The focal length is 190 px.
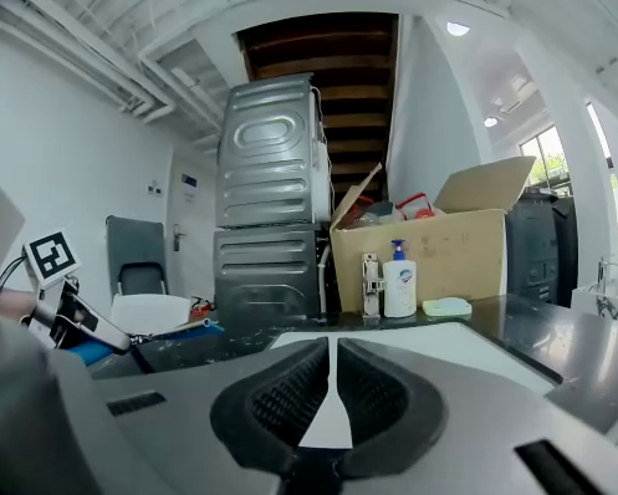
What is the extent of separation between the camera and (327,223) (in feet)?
2.92

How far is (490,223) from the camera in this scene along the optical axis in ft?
1.31

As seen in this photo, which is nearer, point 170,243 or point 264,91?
point 264,91

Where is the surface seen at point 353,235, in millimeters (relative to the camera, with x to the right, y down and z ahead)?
(124, -33, 507)

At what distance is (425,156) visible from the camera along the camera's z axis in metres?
1.22

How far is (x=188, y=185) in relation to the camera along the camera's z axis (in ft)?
8.06

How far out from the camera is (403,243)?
46.7 cm

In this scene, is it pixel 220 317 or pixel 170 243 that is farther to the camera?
pixel 170 243

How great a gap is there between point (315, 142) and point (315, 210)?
0.37 m

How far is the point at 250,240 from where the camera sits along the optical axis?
2.835ft

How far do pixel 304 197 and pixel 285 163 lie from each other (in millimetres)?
191

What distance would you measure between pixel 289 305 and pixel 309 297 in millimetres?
100

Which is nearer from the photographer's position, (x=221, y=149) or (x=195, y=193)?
(x=221, y=149)

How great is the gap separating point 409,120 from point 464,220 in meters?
1.59

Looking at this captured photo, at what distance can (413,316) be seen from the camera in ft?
1.40

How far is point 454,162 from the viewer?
855mm

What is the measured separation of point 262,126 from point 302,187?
1.326ft

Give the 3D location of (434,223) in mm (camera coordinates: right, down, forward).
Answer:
(342, -66, 443)

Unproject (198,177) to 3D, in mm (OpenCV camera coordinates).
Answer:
(-1742, -1074, 2652)

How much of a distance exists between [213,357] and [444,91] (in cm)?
162.1

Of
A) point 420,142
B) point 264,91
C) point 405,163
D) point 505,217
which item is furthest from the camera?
point 405,163

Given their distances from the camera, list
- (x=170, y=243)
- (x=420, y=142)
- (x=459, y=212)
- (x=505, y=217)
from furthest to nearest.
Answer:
(x=170, y=243) → (x=420, y=142) → (x=459, y=212) → (x=505, y=217)

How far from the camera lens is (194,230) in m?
2.61
